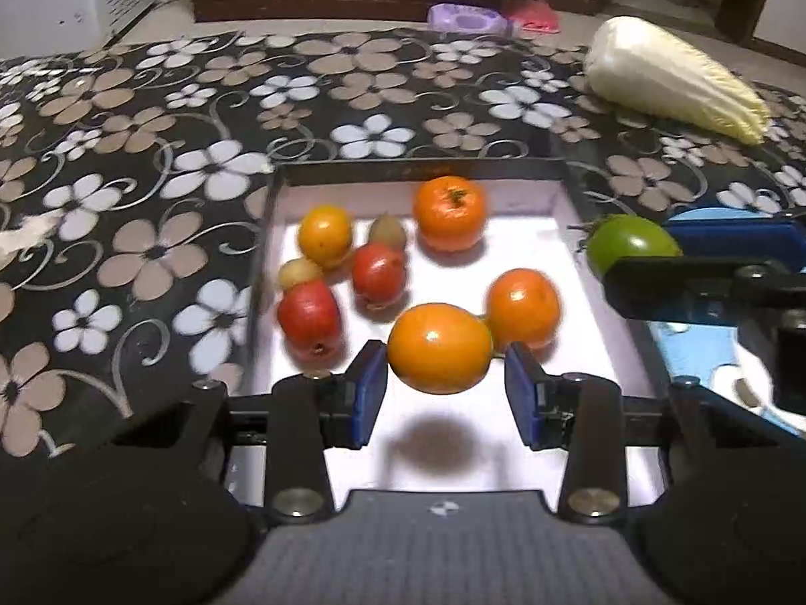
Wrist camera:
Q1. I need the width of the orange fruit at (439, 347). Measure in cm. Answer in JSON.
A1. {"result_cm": 3.3}

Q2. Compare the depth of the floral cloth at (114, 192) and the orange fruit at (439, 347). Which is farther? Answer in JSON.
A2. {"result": "floral cloth"}

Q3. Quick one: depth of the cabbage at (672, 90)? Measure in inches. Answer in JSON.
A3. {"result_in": 16.4}

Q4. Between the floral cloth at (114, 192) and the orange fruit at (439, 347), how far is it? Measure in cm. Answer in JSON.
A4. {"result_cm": 28.1}

